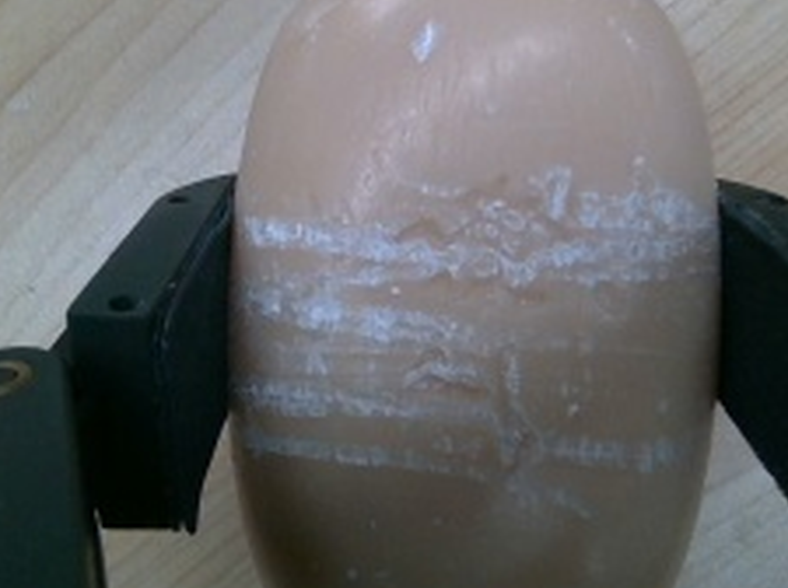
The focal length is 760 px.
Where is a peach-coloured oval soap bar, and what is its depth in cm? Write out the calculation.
Position in the image: (474, 327)
Edges: (232, 287), (716, 287)
Apparent size = 716 − 232 = 484 px
Real size ≈ 5.1 cm
Depth = focal length × real size ÷ apparent size = 760 × 5.1 ÷ 484 = 8.0 cm
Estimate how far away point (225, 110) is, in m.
0.133
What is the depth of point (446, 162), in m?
0.074
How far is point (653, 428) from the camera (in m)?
0.075
